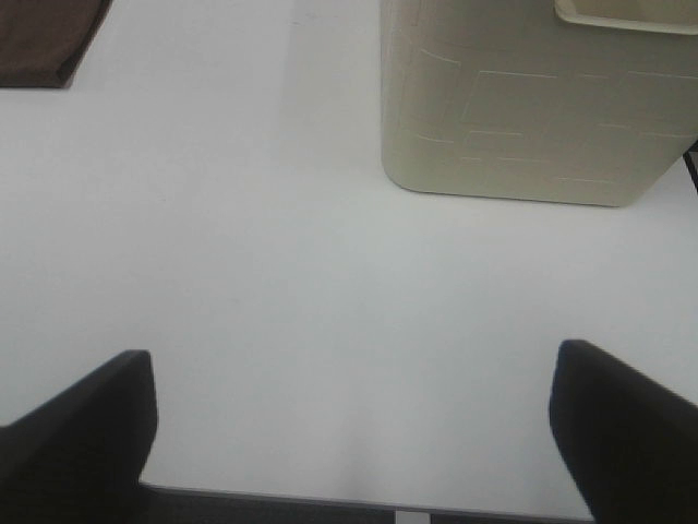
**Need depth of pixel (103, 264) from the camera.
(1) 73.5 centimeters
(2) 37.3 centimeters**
(2)

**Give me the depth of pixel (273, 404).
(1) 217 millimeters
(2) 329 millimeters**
(2)

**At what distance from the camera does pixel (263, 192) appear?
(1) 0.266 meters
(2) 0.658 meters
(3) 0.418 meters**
(3)

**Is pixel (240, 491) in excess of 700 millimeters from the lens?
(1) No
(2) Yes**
(1)

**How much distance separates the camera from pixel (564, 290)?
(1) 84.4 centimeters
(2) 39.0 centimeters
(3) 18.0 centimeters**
(2)

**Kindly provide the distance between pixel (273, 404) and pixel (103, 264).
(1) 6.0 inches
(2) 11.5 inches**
(1)

